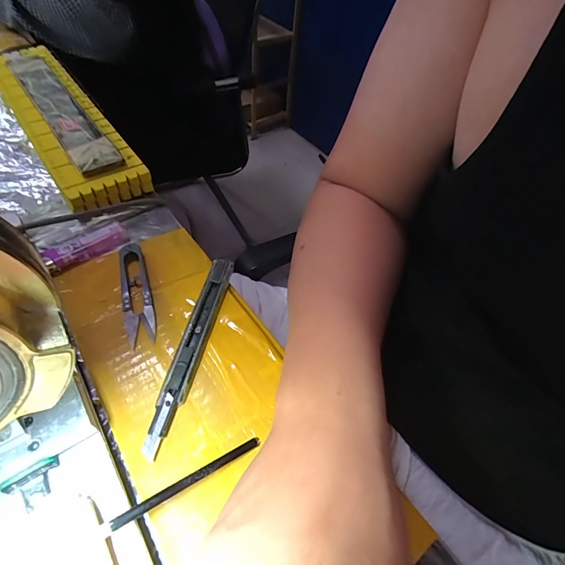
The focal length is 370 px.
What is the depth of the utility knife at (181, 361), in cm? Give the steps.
Edges: (226, 260), (148, 459)
Actual span across the line of sight ≈ 16.0 cm
Apparent span = sqrt((226 - 148)^2 + (459 - 260)^2) = 214 px
Depth = focal length * actual span / apparent span = 370 * 16.0 / 214 = 27.7 cm
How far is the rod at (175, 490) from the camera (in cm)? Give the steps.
Edges: (109, 528), (259, 442)
Actual span across the line of sight ≈ 10.0 cm
Apparent span = sqrt((259 - 109)^2 + (528 - 442)^2) = 173 px
Depth = focal length * actual span / apparent span = 370 * 10.0 / 173 = 21.4 cm
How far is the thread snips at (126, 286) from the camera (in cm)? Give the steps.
Edges: (120, 248), (135, 348)
Actual span across the line of sight ≈ 8.4 cm
Apparent span = sqrt((135 - 120)^2 + (348 - 248)^2) = 101 px
Depth = focal length * actual span / apparent span = 370 * 8.4 / 101 = 30.8 cm
